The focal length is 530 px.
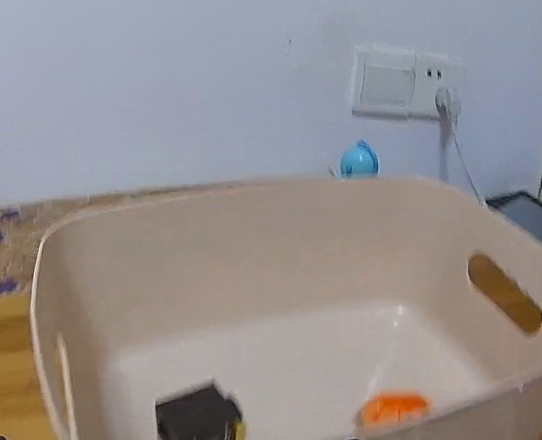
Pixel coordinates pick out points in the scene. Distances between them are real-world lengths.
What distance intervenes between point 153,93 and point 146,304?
315mm

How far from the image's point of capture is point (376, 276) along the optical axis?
419mm

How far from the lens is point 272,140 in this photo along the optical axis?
2.174 ft

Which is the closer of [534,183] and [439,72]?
[439,72]

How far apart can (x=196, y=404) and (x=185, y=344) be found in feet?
0.291

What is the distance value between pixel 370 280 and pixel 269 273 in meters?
0.091

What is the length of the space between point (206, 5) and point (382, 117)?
27.5cm

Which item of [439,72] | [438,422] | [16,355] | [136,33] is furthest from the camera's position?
[439,72]

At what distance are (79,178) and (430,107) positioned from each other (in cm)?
47.4

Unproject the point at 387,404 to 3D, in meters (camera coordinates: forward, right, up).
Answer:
(0.310, 0.075, -0.111)

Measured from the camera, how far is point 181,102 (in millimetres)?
601

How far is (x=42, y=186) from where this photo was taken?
23.12 inches

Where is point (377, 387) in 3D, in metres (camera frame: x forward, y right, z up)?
(0.357, 0.078, -0.115)

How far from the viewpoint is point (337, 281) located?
407 mm

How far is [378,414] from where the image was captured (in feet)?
0.999

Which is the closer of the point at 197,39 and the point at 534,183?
the point at 197,39

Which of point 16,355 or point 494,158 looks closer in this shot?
point 16,355

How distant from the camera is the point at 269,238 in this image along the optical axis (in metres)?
0.369

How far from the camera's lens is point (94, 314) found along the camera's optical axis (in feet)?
1.086

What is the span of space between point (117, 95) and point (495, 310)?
0.446 meters

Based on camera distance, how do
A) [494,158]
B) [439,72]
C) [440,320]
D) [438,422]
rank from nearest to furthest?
[438,422] → [440,320] → [439,72] → [494,158]

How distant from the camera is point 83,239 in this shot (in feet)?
1.007

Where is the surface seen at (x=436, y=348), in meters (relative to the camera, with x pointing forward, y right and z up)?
(0.398, 0.135, -0.096)
